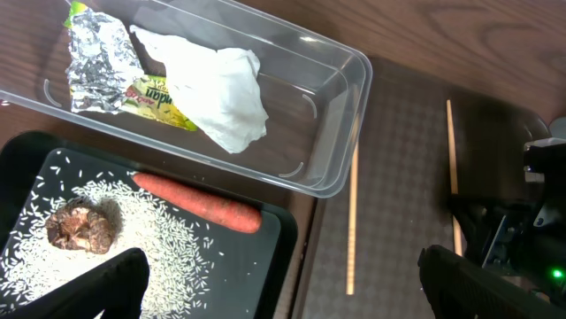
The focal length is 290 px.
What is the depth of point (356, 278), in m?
0.323
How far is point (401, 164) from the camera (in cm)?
35.1
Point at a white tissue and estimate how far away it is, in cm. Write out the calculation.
Pixel: (213, 87)
Edges: (172, 97), (249, 50)
Size in pixels = sqrt((249 - 172)^2 + (97 - 50)^2) = 90 px
Actual size ≈ 9.2 cm
Depth = focal length * actual size / size in pixels = 290 * 9.2 / 90 = 29.6 cm
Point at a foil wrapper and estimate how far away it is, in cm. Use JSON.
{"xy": [104, 70], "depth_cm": 28.2}
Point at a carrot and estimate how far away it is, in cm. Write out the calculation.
Pixel: (225, 212)
Edges: (136, 184), (260, 223)
Size in pixels = sqrt((260 - 136)^2 + (223 - 184)^2) = 130 px
Actual size ≈ 13.0 cm
Depth = focal length * actual size / size in pixels = 290 * 13.0 / 130 = 29.0 cm
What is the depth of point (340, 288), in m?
0.318
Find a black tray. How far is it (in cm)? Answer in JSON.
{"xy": [242, 295], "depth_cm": 30.2}
